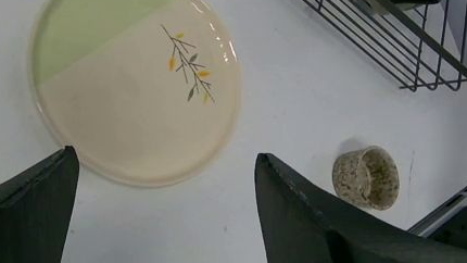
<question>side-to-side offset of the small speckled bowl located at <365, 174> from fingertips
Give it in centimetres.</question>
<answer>22.8 cm right</answer>
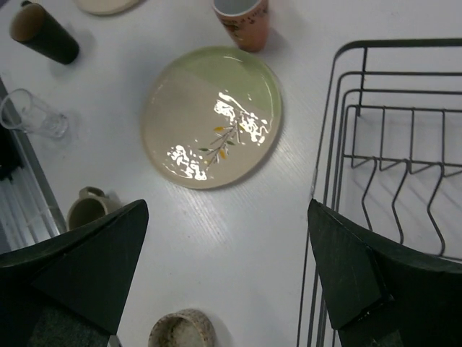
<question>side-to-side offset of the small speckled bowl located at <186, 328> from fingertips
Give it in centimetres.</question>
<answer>5.7 cm left</answer>
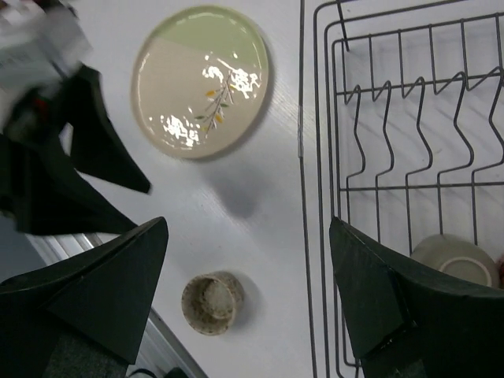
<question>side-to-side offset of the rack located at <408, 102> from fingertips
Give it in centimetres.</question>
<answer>17.2 cm right</answer>
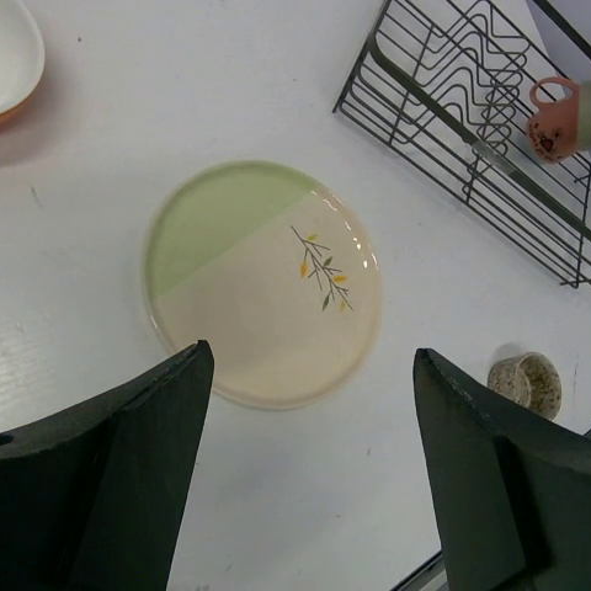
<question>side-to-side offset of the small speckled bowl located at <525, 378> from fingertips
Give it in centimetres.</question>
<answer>21.6 cm right</answer>
